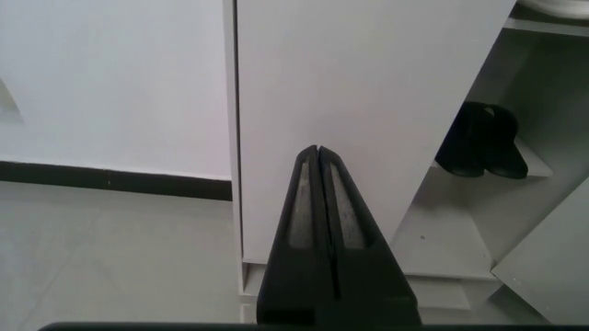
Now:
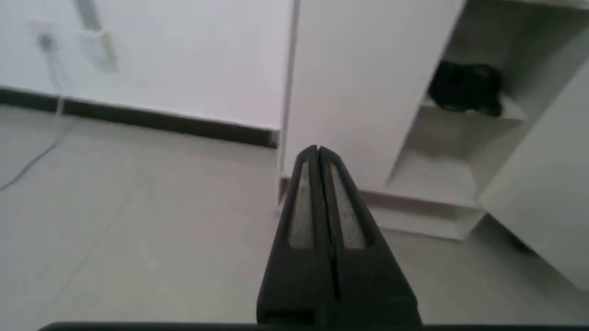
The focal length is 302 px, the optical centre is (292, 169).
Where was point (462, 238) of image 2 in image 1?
[473, 309]
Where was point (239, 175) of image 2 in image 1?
[193, 245]
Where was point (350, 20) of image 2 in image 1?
[316, 79]
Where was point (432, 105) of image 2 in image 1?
[436, 166]
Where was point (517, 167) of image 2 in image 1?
[549, 244]
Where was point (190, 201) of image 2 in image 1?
[127, 294]
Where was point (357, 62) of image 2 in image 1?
[332, 133]
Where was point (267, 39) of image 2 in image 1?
[213, 79]
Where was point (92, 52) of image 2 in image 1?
out of view
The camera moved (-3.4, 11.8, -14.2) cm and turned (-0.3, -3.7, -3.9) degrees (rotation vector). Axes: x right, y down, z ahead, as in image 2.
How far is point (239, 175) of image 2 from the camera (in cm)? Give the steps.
Match in image 1: (193, 245)
Lens distortion: small
Corrected for the turn = (193, 245) rotated by (0.3, 3.7, 3.9) degrees = (210, 236)
Shift in y = 236 - 175 = 61 px
Pixels from centre = 236 - 169 = 67 px
Depth = (focal length × move down - pixels from centre × move ahead) / shift = (302 × 11.8 - 67 × (-14.2)) / 61 = (3563.6 - (-951.4)) / 61 = 4515 / 61 = 74.0 cm
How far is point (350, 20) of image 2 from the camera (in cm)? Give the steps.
Match in image 1: (316, 79)
Lens distortion: small
Corrected for the turn = (316, 79) rotated by (0.3, 3.7, 3.9) degrees = (342, 79)
Shift in y = 79 - 20 = 59 px
Pixels from centre = 79 - 169 = -90 px
Depth = (focal length × move down - pixels from centre × move ahead) / shift = (302 × 11.8 - (-90) × (-14.2)) / 59 = (3563.6 - 1278) / 59 = 2285.6 / 59 = 38.7 cm
